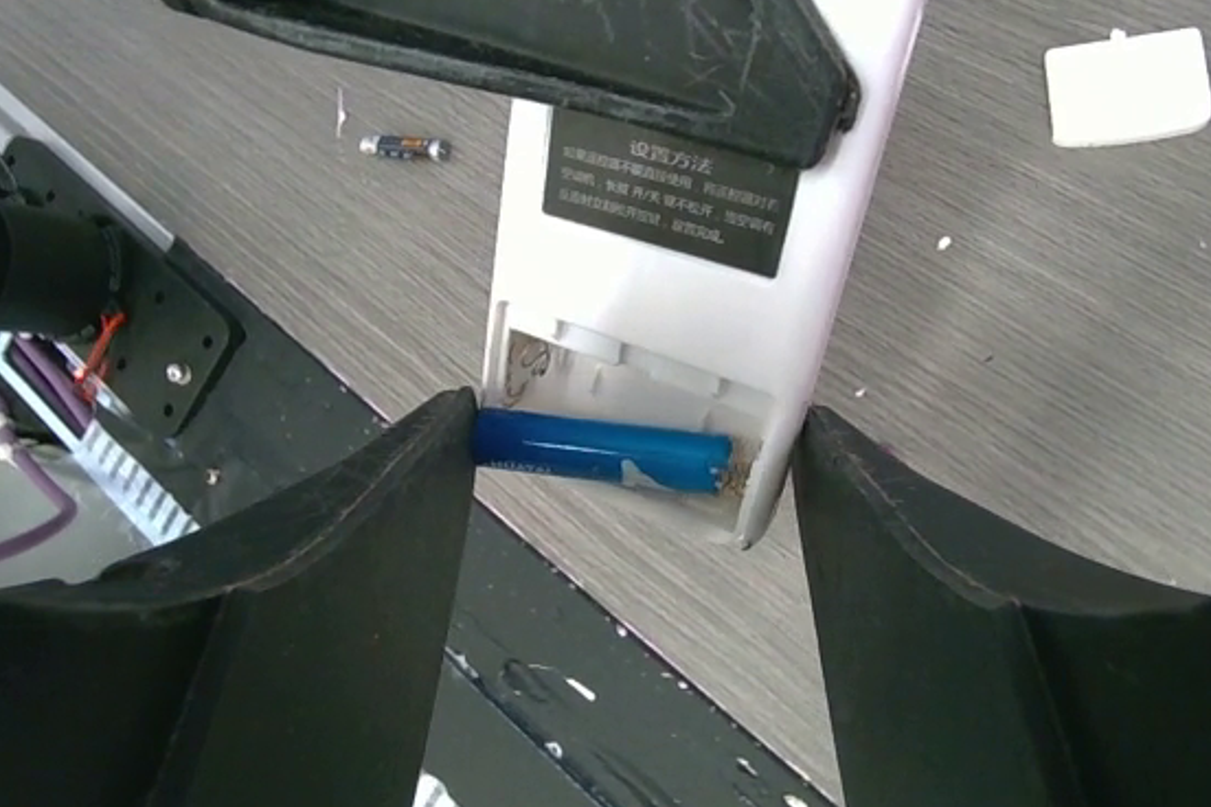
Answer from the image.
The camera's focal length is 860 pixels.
### How far is the blue battery at (x=685, y=461) from me, looking through this camera? A rough figure will do.
13 cm

### Along its longest axis, how long is the blue battery at (x=685, y=461)? A rough figure will do.
4 cm

